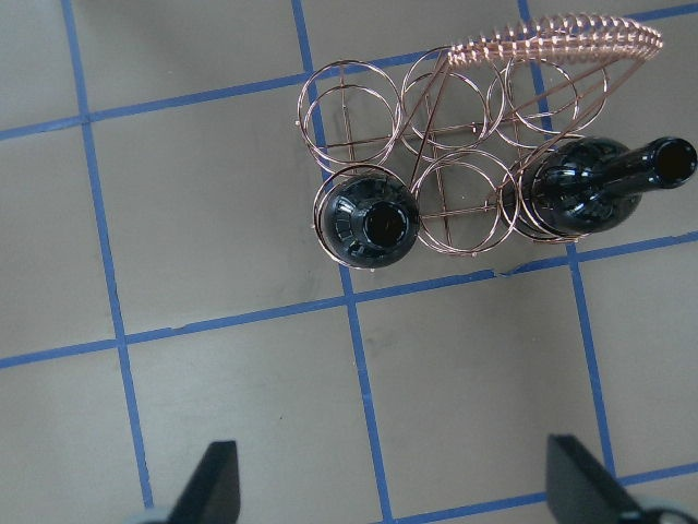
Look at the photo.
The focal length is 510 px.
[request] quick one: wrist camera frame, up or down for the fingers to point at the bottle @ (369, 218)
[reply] up
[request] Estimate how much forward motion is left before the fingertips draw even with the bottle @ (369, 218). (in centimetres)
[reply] 12.5
